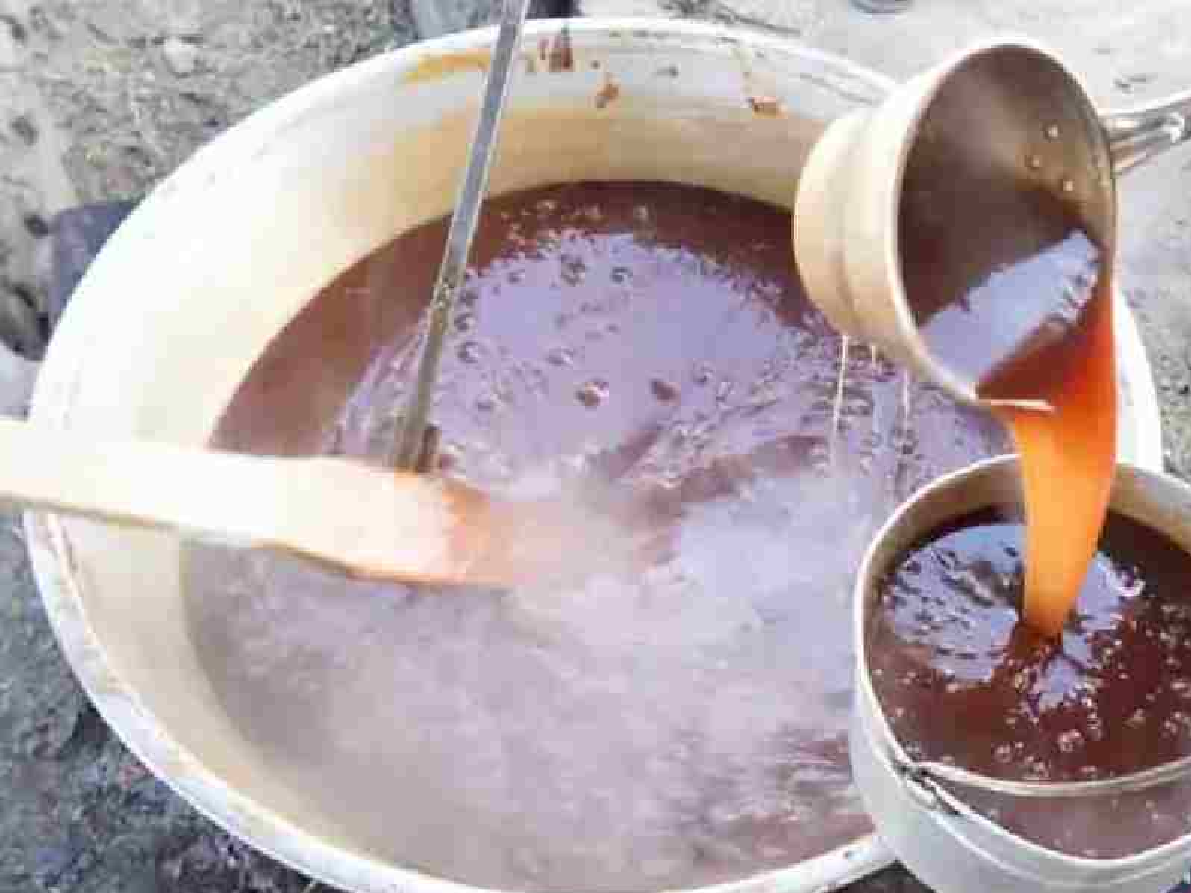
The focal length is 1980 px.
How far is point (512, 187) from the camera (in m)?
1.83
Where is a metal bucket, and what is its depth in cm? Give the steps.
Pixel: (279, 262)
Edge pixels: (145, 756), (620, 20)
Span in the image = √((620 - 145)² + (756 - 20)²) = 876 px
Real span ≈ 70.5 cm
Distance from the camera = focal length · real span / span in the image = 1980 · 70.5 / 876 = 159.3 cm
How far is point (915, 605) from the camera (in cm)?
119.9
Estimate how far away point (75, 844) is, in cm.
142.7
